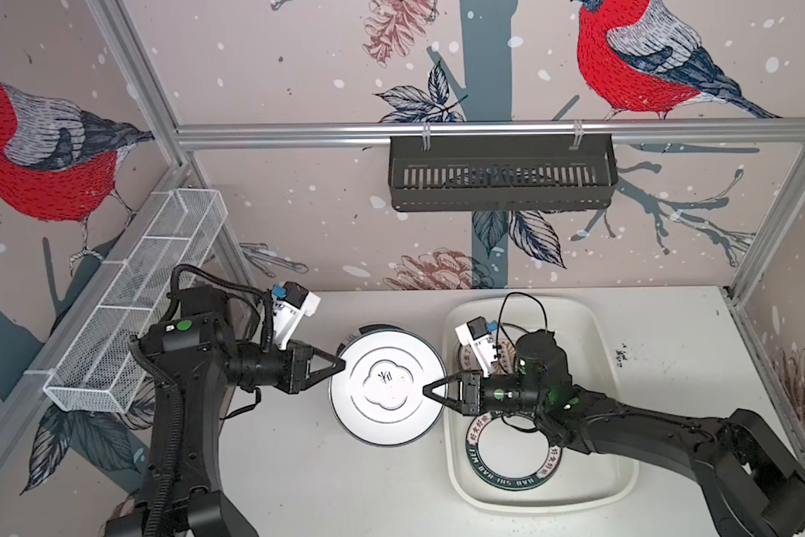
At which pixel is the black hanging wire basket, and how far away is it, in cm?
(426, 176), 95.5 cm
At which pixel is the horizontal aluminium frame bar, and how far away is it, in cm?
(190, 134), 94.1 cm
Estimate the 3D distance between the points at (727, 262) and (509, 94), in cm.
67.0
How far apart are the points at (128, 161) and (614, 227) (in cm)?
94.8
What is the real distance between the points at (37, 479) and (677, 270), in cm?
124.9
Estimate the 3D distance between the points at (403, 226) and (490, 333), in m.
0.463
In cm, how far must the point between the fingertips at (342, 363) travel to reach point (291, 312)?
11.4
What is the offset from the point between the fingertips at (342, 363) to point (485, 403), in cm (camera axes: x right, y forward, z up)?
21.6, -1.3, -5.9
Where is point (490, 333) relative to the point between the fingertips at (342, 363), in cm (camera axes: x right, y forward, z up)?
22.4, 0.7, 4.6
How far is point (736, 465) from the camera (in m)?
0.501
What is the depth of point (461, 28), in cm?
84.8
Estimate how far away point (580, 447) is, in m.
0.679
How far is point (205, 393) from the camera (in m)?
0.524
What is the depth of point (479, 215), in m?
1.119
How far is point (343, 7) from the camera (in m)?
0.816
